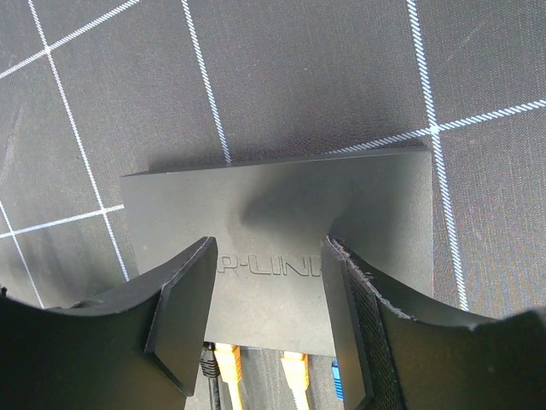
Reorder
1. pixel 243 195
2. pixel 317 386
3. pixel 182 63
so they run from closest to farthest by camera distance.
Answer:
1. pixel 243 195
2. pixel 182 63
3. pixel 317 386

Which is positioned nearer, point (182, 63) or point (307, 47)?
point (307, 47)

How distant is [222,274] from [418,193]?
0.342 feet

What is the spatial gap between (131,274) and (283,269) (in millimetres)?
128

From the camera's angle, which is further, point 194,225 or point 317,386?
point 317,386

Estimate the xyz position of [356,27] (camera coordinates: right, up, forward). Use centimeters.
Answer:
(3.7, 7.9, 14.9)

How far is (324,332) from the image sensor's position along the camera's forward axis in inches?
6.47

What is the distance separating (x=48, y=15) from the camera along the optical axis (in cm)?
20.3

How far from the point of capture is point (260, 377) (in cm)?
21.8

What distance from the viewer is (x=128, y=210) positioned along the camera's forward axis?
0.617 feet

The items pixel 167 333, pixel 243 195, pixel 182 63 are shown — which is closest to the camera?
pixel 167 333

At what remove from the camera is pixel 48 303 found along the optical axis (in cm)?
27.6

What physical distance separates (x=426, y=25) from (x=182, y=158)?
13.9cm

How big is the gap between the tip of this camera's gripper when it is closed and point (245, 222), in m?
0.021

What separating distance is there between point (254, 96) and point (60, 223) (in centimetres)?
18.0

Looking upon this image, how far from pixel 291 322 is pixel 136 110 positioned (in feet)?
0.493

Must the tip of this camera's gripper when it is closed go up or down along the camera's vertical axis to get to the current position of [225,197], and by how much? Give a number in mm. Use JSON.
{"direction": "up", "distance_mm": 21}

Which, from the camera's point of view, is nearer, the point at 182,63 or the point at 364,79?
the point at 364,79

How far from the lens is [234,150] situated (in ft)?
0.603

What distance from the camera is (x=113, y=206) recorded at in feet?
0.734

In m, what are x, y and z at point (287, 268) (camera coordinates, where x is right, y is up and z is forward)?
(0.006, -0.031, 0.163)

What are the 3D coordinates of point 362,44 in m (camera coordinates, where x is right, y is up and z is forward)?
(0.040, 0.072, 0.150)

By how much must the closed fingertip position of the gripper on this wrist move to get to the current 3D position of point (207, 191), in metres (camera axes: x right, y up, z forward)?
(-0.030, 0.024, 0.017)

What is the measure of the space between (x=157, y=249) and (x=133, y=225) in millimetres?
20

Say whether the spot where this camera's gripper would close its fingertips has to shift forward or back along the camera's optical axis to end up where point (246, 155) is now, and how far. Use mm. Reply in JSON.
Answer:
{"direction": "forward", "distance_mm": 33}

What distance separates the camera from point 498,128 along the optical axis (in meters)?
0.140

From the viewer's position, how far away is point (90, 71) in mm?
203
